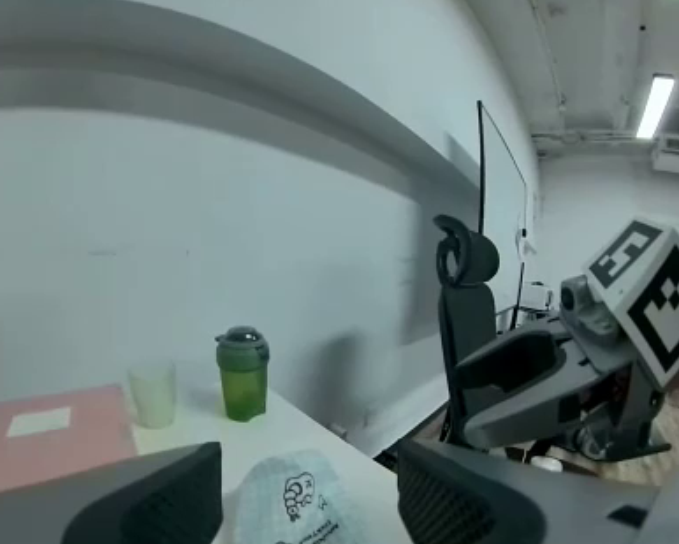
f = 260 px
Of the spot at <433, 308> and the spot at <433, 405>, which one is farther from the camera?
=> the spot at <433, 405>
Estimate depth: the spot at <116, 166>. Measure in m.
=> 0.412 meters
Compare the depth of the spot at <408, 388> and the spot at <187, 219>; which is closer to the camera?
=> the spot at <187, 219>
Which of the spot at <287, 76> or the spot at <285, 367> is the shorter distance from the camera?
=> the spot at <287, 76>
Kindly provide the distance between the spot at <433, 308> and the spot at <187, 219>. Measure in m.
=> 1.270 meters
